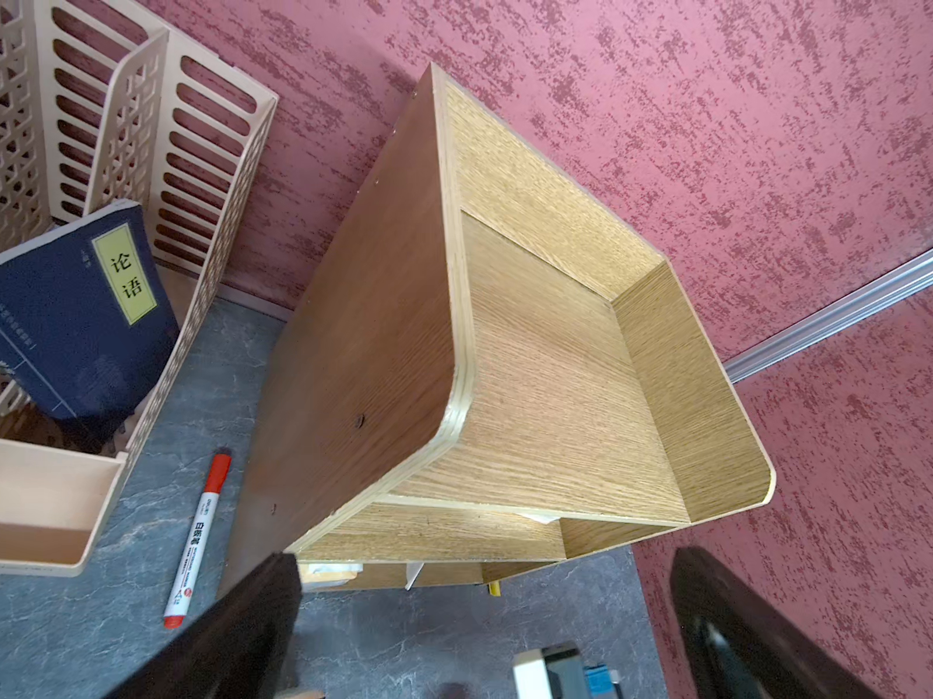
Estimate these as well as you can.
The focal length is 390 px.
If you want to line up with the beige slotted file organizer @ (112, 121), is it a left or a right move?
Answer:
To bring the tool in line with the beige slotted file organizer, nudge it left.
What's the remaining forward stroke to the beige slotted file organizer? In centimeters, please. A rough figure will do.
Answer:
The forward offset of the beige slotted file organizer from the gripper's fingertips along the gripper's pointing direction is 26 centimeters.
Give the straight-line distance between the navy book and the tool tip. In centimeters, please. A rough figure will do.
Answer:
Right now, the navy book is 40 centimeters from the gripper tips.
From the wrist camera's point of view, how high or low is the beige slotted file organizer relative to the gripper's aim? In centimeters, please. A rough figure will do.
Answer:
In the wrist camera image, the vertical offset of the beige slotted file organizer from the gripper's pointing line is 10 centimeters up.
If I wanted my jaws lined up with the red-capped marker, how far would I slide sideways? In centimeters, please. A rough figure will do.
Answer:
The side-to-side move that centers the gripper on the red-capped marker is 28 centimeters to the left.
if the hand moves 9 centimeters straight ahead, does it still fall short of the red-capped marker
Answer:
Yes
